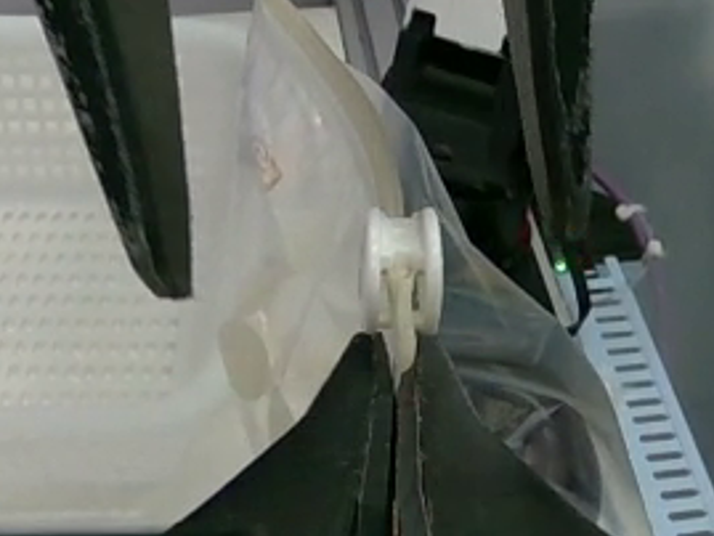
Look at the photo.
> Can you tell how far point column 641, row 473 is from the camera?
It's 49.4 centimeters away.
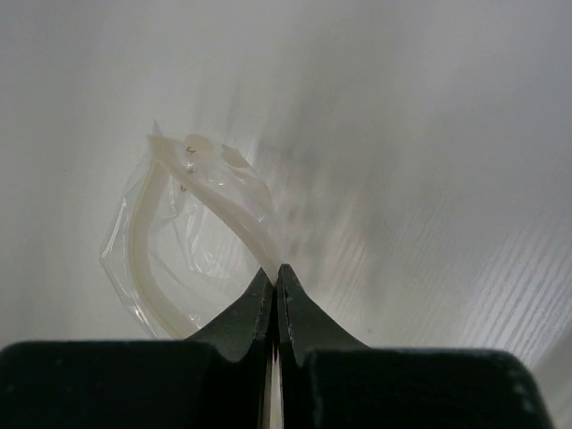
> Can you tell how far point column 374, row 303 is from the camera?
It's 23.4 centimeters away.
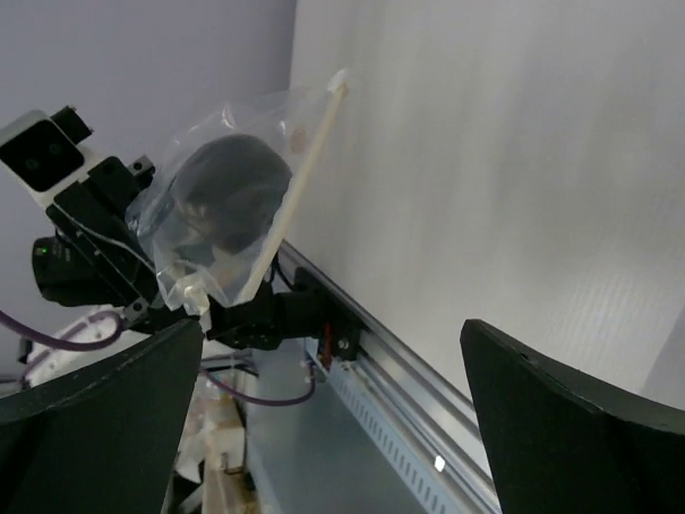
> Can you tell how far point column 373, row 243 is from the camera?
It's 49.6 centimeters away.
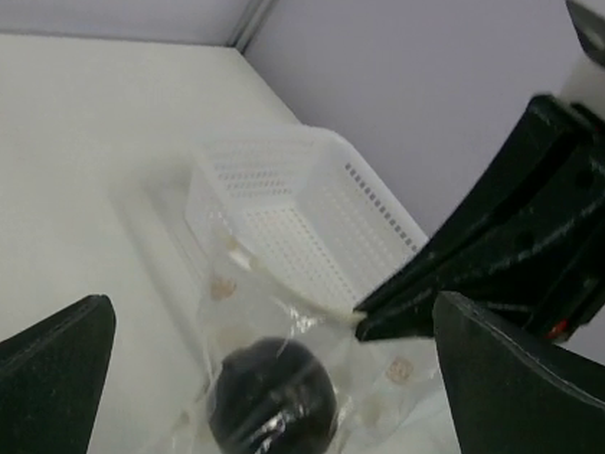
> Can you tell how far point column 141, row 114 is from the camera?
It's 71.0 centimeters away.
